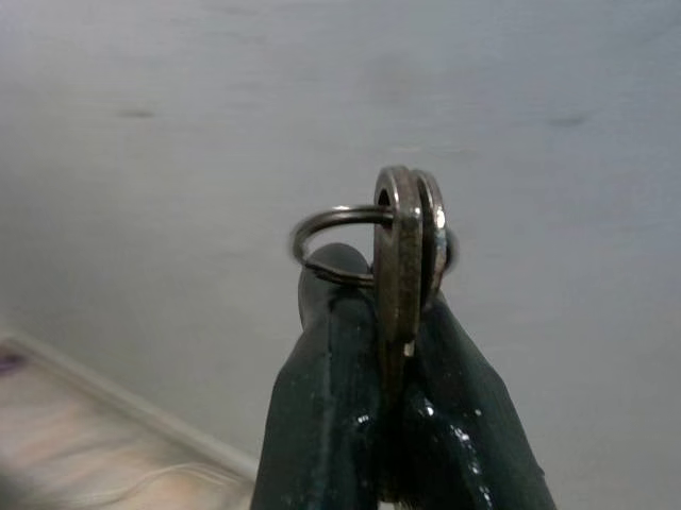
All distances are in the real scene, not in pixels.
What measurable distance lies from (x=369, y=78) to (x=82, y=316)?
2.554ft

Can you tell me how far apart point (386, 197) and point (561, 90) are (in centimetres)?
33.0

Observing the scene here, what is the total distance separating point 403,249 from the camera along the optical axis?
62 mm

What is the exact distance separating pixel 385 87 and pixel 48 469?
102.1 centimetres

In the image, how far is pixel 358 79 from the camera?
1.351ft

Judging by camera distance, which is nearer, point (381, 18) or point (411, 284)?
point (411, 284)

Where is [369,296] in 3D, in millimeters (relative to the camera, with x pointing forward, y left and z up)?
(76, -5, -7)

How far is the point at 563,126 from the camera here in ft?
1.118

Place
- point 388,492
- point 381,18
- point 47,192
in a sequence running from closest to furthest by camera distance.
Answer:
point 388,492
point 381,18
point 47,192

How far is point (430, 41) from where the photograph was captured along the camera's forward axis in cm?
36.7

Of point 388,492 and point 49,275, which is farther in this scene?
point 49,275

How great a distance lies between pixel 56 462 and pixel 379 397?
44.53 inches

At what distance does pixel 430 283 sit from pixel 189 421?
2.886 ft

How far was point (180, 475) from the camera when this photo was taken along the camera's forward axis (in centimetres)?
89.2

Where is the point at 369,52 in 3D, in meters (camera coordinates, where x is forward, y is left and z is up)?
(0.396, -0.027, 0.191)

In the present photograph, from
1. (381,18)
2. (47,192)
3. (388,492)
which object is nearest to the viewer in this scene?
(388,492)

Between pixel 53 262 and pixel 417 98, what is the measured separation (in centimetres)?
81.1

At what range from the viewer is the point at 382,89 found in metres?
0.403

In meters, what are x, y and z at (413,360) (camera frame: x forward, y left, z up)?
(0.064, -0.011, -0.015)

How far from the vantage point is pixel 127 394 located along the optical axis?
0.907 m

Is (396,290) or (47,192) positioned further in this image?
(47,192)

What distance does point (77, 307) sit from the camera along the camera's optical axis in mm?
871

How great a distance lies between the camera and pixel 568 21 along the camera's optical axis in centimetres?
31.4
